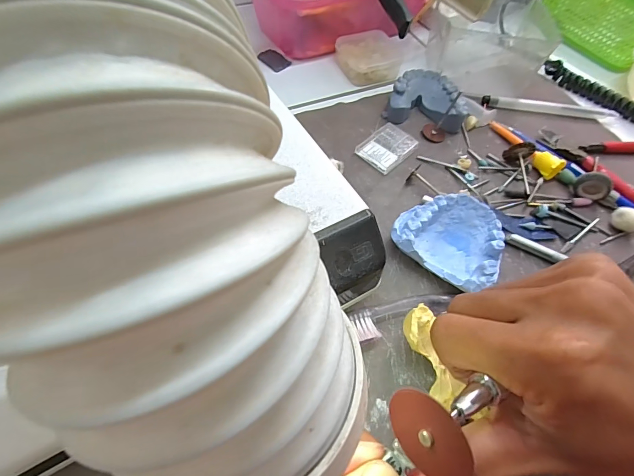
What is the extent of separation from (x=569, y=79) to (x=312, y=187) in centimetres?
33.3

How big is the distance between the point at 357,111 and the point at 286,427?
30.6cm

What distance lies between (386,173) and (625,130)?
0.802 ft

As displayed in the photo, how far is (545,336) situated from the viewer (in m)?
0.121

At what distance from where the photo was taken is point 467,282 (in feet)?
0.712

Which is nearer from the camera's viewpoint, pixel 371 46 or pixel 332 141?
pixel 332 141

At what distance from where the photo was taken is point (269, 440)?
0.063 metres

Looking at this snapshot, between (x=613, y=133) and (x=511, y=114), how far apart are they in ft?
0.308

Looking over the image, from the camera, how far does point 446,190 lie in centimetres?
28.5

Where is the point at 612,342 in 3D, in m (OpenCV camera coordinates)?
(0.097, 0.034, 0.118)

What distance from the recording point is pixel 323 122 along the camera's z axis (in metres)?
0.316

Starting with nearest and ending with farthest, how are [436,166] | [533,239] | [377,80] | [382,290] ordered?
[382,290]
[533,239]
[436,166]
[377,80]

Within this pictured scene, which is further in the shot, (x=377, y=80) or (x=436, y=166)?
(x=377, y=80)

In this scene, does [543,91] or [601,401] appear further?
[543,91]

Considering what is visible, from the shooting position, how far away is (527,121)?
1.103 feet

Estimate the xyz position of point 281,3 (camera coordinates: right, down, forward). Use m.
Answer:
(-0.033, -0.216, 0.330)

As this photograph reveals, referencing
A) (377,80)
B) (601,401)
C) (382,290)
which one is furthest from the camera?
(377,80)

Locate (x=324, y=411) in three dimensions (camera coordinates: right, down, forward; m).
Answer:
(0.002, 0.037, 0.077)

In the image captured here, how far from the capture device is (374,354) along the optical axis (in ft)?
0.697

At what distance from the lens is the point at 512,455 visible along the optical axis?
13.4cm

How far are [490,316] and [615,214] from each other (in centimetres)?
20.4

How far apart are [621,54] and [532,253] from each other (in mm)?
287

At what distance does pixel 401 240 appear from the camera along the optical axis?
0.764 feet
